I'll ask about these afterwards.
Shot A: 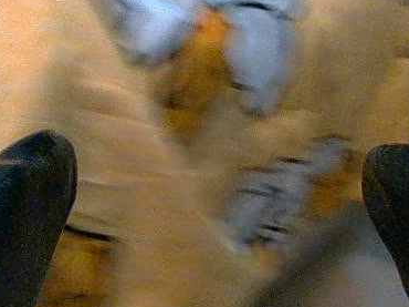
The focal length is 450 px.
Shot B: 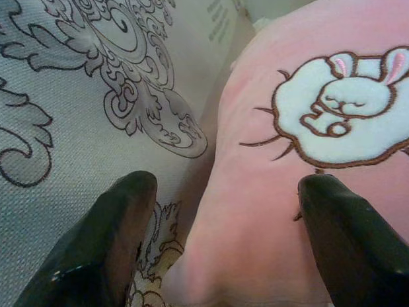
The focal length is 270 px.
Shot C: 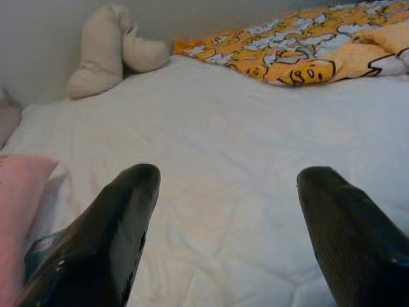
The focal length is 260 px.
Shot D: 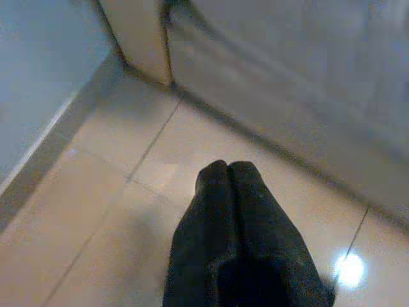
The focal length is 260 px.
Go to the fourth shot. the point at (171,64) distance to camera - 0.616 metres
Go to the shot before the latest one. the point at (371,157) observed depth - 0.391 metres
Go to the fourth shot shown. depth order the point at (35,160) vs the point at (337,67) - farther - the point at (35,160)
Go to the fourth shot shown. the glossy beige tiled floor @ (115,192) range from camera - 0.659 metres
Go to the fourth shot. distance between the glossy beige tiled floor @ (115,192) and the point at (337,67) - 0.555 metres
